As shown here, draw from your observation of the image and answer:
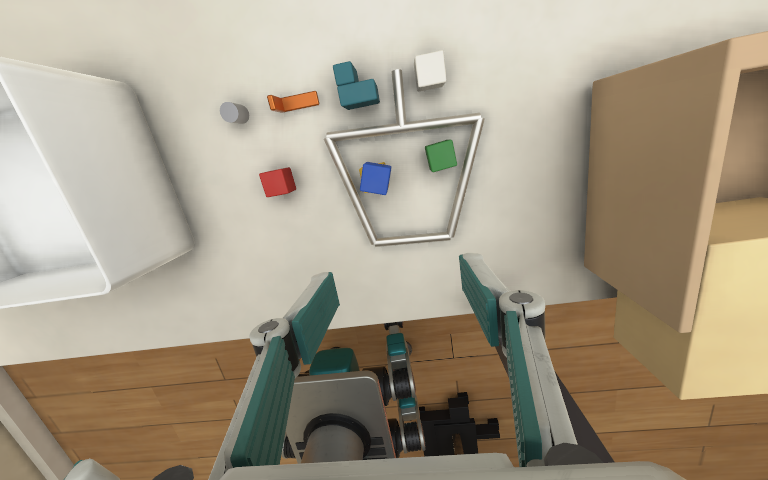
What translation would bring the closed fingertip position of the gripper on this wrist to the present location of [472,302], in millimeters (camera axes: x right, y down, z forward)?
(41, 3, -13)

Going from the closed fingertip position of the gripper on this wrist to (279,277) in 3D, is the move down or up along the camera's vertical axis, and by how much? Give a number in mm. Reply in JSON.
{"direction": "down", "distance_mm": 24}

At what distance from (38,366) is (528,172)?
2542 mm

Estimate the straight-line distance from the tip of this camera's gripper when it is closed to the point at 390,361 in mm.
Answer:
810

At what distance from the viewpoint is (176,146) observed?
37.1cm

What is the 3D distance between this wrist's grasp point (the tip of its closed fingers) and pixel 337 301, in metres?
0.042

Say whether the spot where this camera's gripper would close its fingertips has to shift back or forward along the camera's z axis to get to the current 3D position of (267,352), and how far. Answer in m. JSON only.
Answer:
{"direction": "back", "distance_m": 0.057}

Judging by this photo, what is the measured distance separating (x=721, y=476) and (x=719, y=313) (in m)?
2.295

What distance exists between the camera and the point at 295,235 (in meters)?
0.401

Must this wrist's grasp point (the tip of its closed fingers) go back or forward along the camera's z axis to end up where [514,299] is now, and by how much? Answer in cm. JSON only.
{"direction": "back", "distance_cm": 5.4}

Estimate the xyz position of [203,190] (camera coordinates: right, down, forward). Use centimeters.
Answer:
(-24.3, -6.7, 38.8)

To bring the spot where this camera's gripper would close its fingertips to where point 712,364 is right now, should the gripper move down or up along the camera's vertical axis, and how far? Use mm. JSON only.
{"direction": "down", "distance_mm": 89}

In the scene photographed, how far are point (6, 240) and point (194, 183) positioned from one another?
31.8 centimetres

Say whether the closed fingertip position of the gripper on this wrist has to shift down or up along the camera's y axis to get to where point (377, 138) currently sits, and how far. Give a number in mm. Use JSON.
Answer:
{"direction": "up", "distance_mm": 155}

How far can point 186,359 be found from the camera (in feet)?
4.939

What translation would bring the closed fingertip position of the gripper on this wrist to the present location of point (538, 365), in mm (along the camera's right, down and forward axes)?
(41, 9, -79)

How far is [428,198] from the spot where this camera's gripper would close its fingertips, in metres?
0.225

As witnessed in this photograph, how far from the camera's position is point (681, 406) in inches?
55.23

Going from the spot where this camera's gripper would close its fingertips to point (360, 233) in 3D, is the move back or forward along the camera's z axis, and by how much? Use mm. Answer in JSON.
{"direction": "forward", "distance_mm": 224}

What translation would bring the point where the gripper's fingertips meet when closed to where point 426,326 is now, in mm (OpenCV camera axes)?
(191, 373, 1178)
